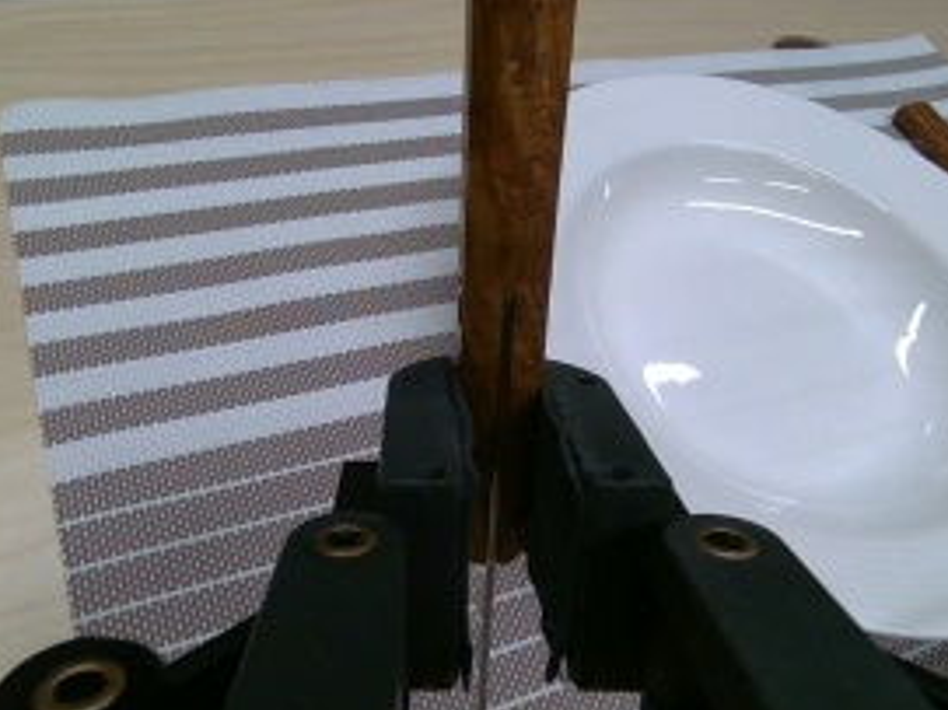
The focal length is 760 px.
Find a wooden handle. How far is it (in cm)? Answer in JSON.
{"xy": [498, 155], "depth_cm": 8.1}
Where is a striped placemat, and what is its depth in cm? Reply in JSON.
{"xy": [236, 229], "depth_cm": 25.3}
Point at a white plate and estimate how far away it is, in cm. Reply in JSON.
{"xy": [844, 348], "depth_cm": 26.1}
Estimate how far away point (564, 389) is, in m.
0.097
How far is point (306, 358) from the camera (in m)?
0.230
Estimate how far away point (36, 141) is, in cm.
25.9
